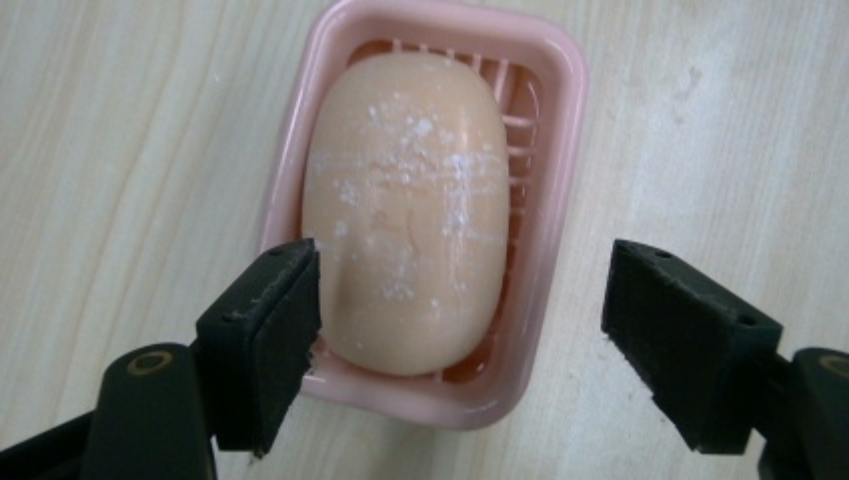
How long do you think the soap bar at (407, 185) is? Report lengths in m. approximately 0.089m
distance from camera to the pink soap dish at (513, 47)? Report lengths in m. approximately 0.130m
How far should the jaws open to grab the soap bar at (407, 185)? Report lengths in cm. approximately 5.6cm
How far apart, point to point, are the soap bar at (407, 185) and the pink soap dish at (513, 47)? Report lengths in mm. approximately 57mm
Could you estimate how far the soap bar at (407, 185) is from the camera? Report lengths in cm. approximately 11.2cm
